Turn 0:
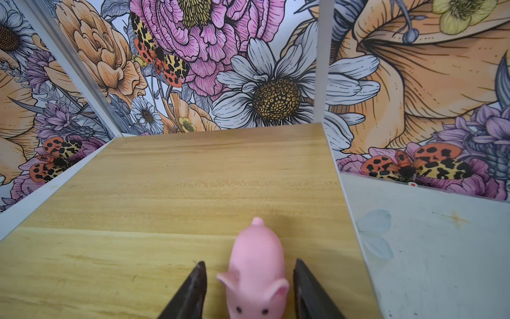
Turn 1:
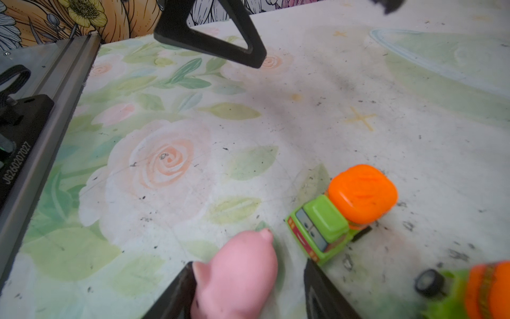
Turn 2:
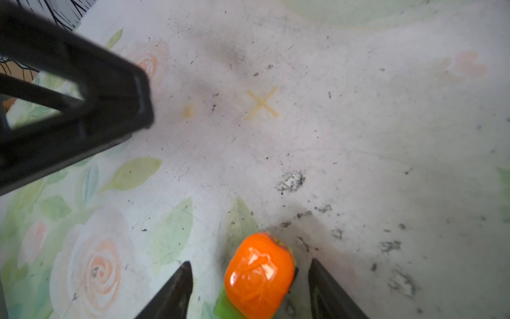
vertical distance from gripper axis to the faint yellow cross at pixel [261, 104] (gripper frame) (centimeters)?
up 6.8
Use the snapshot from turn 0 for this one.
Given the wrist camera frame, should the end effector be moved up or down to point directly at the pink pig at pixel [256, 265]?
up
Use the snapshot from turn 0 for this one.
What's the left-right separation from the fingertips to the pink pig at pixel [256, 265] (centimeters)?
right 0.4
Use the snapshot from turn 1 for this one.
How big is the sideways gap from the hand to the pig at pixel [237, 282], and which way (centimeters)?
left 0.5
